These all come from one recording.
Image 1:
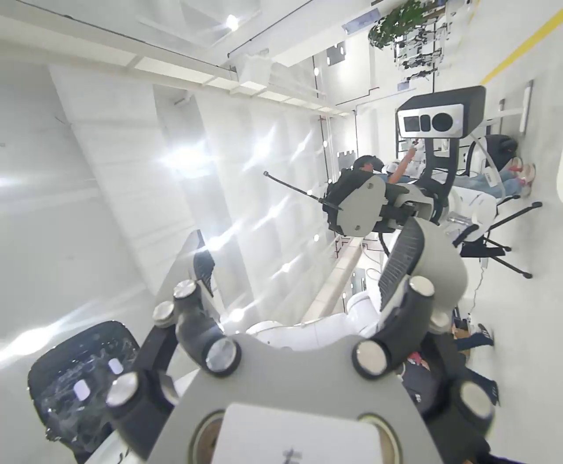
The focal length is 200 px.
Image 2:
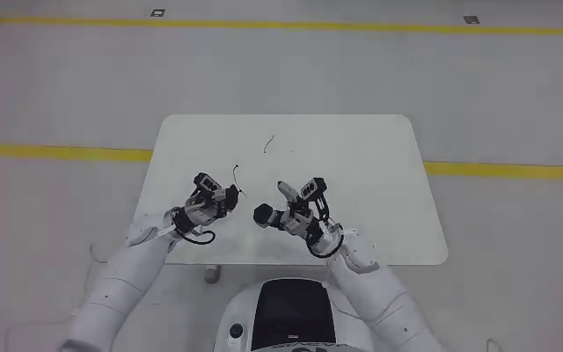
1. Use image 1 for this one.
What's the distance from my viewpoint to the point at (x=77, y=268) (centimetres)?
Looks like 312 cm.
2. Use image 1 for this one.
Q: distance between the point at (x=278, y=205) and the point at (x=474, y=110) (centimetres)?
My estimate is 539 cm.
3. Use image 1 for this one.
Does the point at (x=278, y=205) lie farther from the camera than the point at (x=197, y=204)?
yes
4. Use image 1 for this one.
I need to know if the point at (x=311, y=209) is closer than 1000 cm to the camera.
yes
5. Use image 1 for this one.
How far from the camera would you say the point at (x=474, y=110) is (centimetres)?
Roughly 16 cm from the viewpoint.
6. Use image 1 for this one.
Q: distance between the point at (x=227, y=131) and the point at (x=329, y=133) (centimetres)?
approx 387 cm
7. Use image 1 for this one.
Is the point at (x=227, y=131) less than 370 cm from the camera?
no
